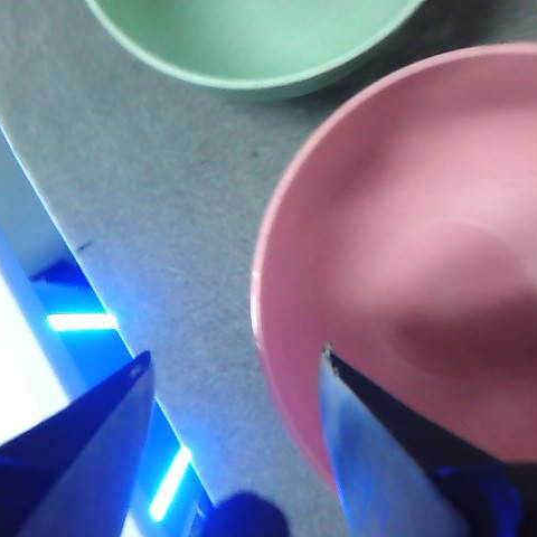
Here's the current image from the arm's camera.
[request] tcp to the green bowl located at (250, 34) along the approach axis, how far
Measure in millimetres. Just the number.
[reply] 164
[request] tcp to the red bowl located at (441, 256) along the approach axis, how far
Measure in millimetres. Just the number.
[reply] 104
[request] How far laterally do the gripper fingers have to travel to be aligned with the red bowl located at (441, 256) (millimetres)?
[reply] right: 89
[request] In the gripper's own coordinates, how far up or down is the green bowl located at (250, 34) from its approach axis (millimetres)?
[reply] up: 89
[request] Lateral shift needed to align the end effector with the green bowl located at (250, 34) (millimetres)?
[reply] right: 6
